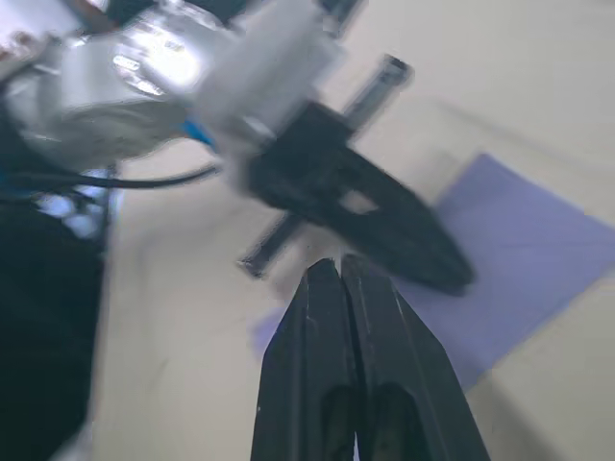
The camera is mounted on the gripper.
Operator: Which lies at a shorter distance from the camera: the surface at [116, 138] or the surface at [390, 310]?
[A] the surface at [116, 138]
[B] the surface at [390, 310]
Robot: B
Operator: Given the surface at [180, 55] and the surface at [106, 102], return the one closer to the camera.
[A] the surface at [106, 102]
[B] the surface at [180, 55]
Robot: B
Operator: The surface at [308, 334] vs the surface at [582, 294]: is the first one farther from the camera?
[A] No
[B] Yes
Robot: A
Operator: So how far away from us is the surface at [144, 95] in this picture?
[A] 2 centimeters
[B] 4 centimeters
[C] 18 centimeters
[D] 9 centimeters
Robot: C
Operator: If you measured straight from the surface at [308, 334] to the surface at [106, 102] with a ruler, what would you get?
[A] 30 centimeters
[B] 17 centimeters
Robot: B
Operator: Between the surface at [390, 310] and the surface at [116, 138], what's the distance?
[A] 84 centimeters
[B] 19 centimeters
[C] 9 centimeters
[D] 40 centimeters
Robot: B
